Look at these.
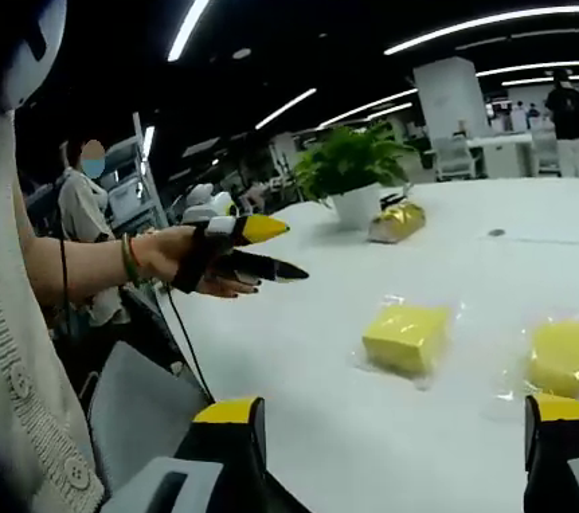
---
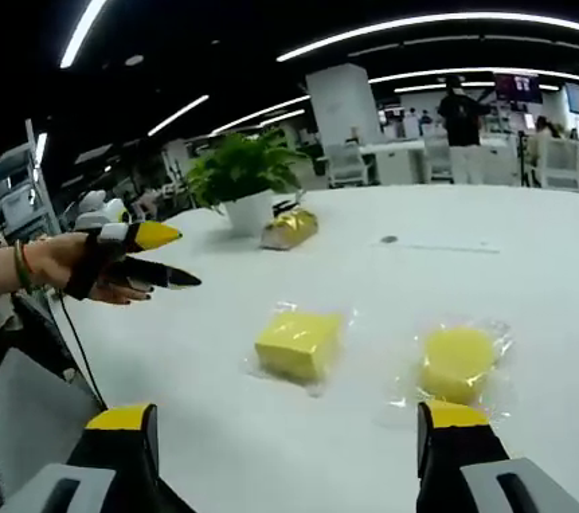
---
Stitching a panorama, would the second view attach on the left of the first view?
no
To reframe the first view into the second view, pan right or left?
right
